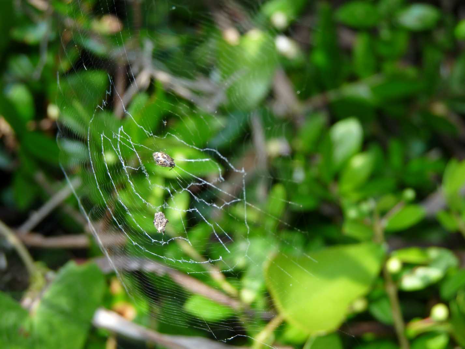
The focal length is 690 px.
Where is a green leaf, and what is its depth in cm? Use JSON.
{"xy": [322, 284], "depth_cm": 38.0}
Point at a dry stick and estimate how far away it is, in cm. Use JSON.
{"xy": [172, 273], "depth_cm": 39.3}
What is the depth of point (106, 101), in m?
0.371
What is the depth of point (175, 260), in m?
0.374
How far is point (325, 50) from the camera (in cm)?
52.6
